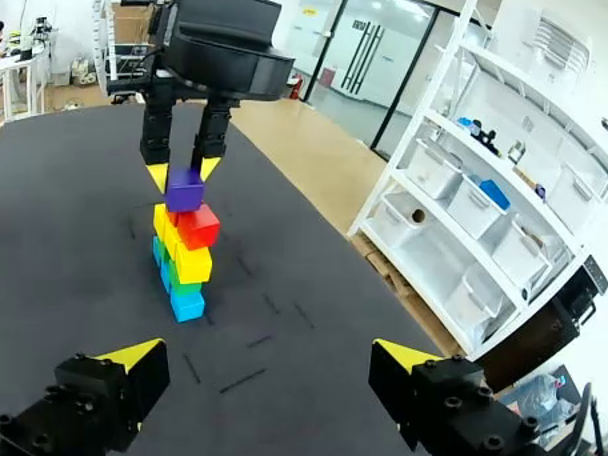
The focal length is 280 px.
what depth is the point at 240,164 at
Answer: Roughly 59.0 cm
Estimate the camera's range to the point at 54,236.
Answer: Roughly 27.8 cm
how much further is the point at 367,47 than the point at 282,76 from the cam
Answer: Roughly 286.6 cm
depth of the point at 396,119
Answer: Roughly 313.4 cm
Estimate the distance from the camera to the point at 55,147.
Answer: Roughly 40.7 cm
the depth at the point at 295,431?
Answer: Roughly 23.7 cm
